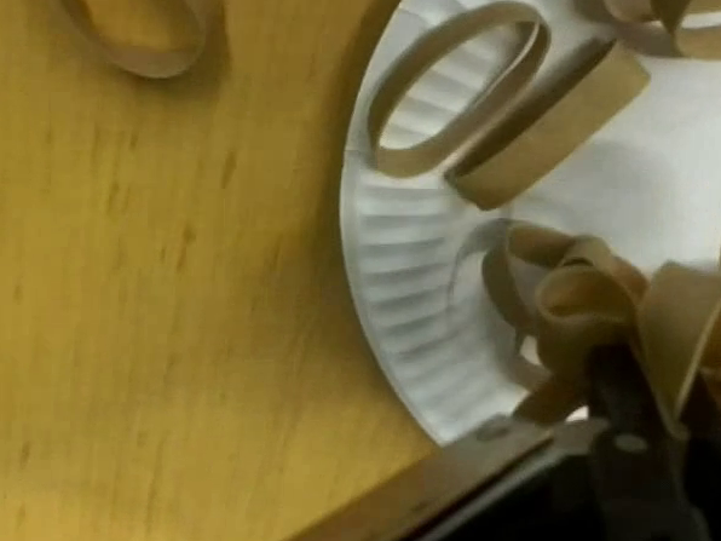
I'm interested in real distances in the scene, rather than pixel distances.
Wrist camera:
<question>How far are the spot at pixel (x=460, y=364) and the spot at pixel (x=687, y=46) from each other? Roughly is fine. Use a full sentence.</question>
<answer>Going straight from the spot at pixel (x=460, y=364) to the spot at pixel (x=687, y=46) covers 12 cm.</answer>
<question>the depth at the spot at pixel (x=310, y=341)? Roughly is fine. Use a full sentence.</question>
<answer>In camera coordinates, the spot at pixel (x=310, y=341) has a depth of 29 cm.</answer>
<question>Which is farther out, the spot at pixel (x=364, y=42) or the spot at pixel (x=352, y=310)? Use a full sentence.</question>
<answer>Looking at the spot at pixel (x=364, y=42) and the spot at pixel (x=352, y=310), the one further back is the spot at pixel (x=352, y=310).</answer>
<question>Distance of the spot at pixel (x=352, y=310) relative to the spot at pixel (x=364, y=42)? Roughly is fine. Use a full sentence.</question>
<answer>distance from the spot at pixel (x=364, y=42) to the spot at pixel (x=352, y=310) is roughly 9 cm</answer>
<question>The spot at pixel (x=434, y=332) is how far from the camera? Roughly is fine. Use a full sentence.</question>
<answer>The estimated depth of the spot at pixel (x=434, y=332) from the camera is 27 cm.</answer>
